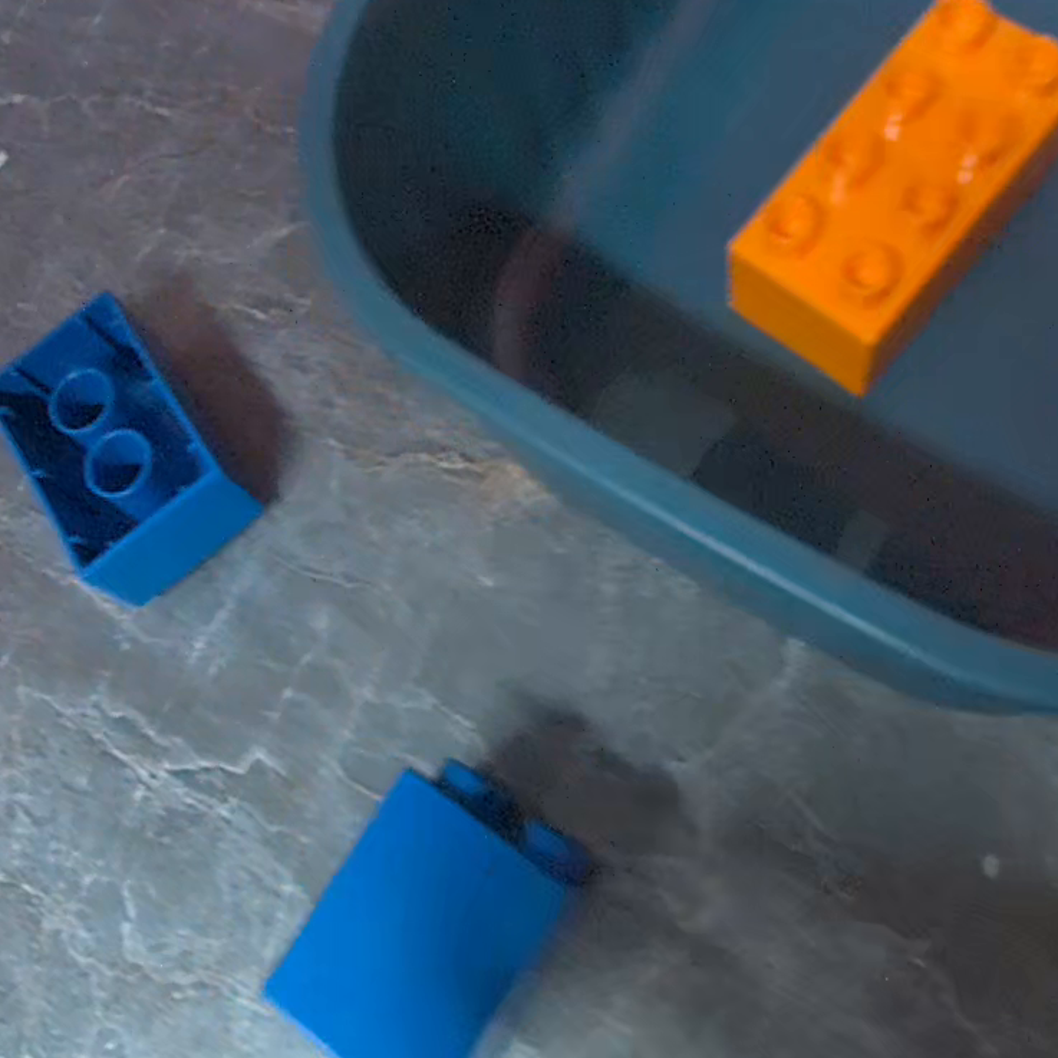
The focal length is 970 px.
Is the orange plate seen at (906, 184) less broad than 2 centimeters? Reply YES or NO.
NO
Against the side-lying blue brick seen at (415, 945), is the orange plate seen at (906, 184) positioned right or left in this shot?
right
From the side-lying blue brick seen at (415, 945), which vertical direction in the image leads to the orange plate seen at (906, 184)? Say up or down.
up
